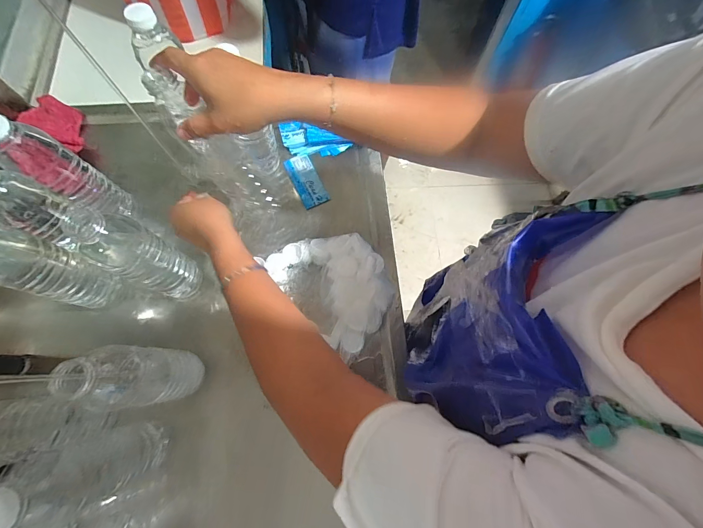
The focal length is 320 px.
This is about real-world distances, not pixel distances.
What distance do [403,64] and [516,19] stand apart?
74.3 cm

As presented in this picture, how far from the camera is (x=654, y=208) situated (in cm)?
19.8

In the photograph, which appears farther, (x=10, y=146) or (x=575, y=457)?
(x=10, y=146)

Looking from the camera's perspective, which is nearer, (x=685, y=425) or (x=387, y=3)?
(x=685, y=425)

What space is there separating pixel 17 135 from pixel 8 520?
0.354m

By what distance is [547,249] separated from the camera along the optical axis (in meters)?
0.240

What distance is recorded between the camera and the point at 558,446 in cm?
15.2

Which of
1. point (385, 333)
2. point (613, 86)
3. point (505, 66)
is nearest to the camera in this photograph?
point (613, 86)

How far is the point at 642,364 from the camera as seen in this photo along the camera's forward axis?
14.9 cm

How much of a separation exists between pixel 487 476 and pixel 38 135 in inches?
20.51

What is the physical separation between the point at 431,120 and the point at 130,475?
49.4 cm

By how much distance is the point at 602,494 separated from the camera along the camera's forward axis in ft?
0.412

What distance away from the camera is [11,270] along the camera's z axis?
0.312m

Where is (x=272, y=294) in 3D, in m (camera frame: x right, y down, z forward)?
(-0.086, 0.033, 0.345)

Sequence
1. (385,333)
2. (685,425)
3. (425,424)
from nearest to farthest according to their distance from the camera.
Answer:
(685,425) < (425,424) < (385,333)

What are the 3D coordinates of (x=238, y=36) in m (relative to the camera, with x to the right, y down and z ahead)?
(-0.245, -0.492, 0.685)

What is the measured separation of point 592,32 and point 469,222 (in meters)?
0.840

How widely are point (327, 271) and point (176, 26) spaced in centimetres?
60.6

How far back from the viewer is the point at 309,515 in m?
0.439

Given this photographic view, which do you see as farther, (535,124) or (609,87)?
(535,124)

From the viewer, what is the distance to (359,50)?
0.731m

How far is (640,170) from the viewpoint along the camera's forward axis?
21.6 centimetres

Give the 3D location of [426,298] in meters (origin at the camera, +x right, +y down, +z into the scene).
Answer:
(0.150, 0.068, 0.634)
